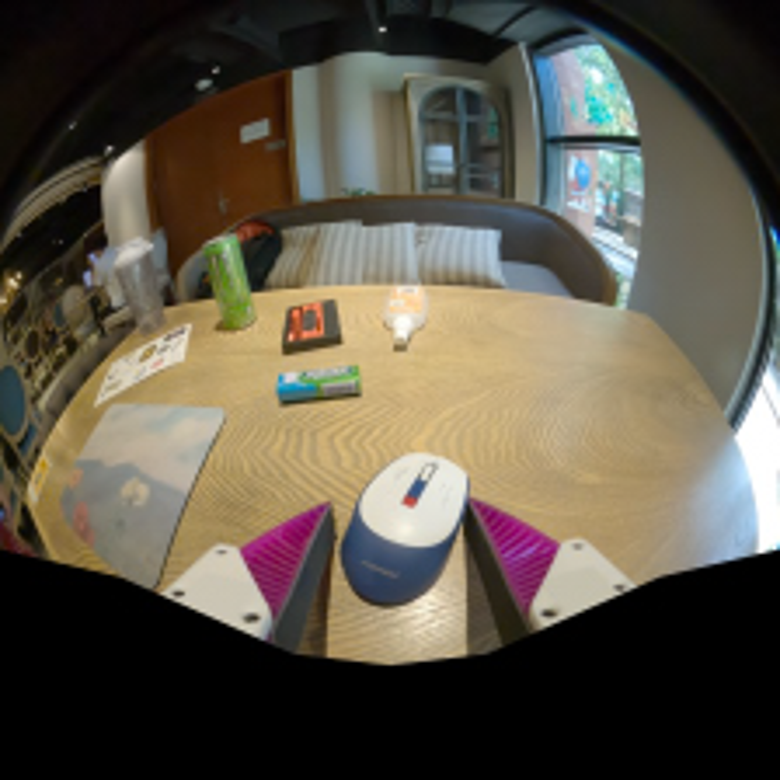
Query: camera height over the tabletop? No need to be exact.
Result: 8 inches
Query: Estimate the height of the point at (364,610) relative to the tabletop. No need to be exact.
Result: 0 inches
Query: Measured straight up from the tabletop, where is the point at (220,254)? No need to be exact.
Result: 5 inches
